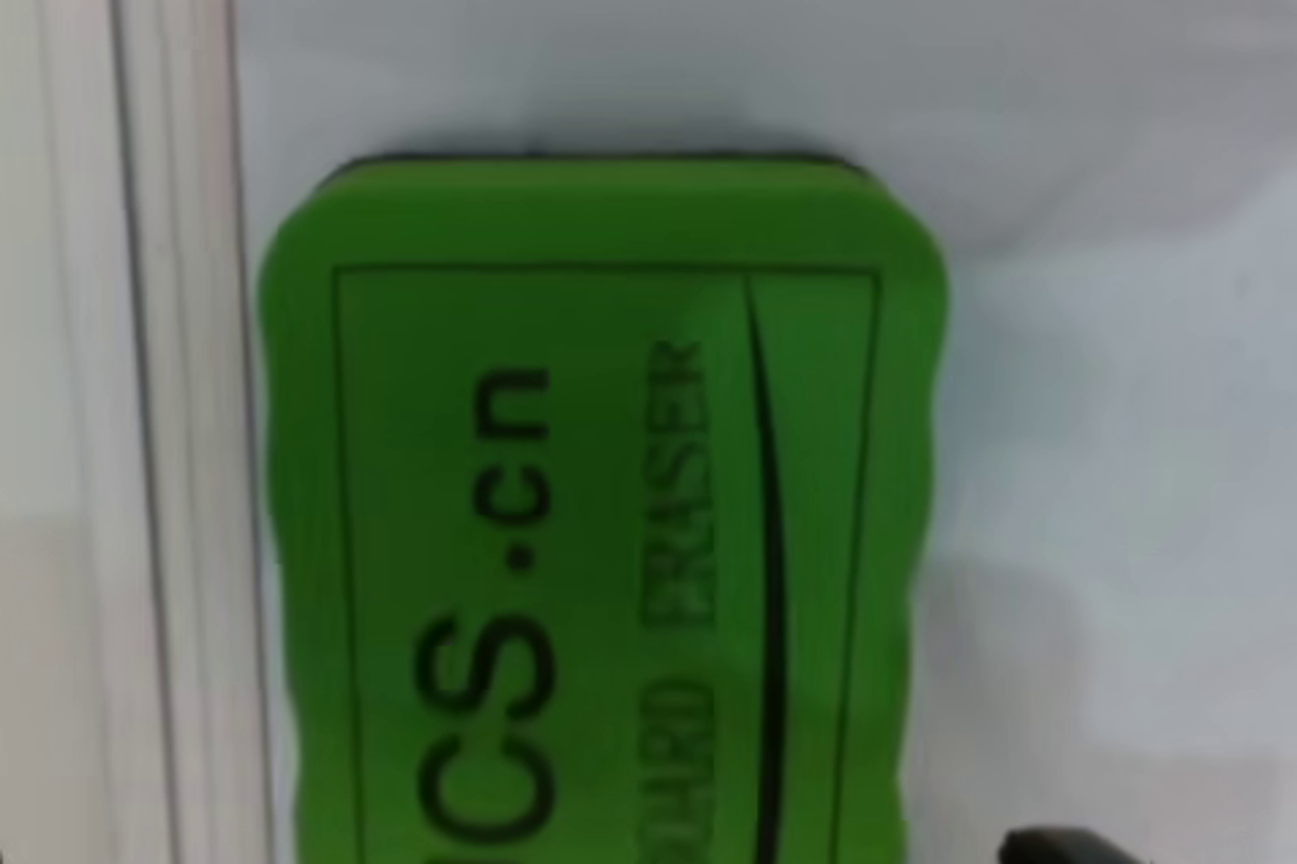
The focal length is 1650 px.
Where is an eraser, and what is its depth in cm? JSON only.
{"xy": [606, 633], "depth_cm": 15.8}
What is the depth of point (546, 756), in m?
0.163
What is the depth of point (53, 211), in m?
0.174
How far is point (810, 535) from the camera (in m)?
0.153
